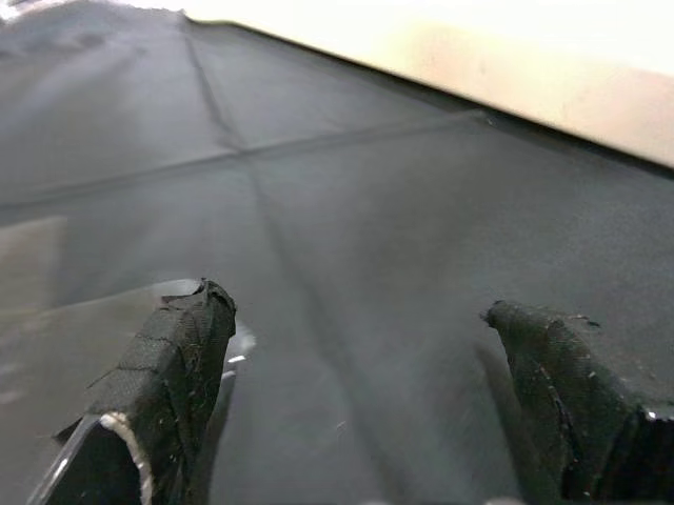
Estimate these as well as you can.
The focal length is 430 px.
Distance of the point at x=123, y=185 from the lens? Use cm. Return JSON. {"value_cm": 22.4}
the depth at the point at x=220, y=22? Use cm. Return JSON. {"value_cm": 39.0}
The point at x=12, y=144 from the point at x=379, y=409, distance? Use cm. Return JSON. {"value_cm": 27.5}
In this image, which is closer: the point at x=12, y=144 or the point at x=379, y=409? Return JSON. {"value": "point at x=379, y=409"}
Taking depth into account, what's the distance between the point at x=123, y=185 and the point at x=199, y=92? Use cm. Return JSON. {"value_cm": 10.3}
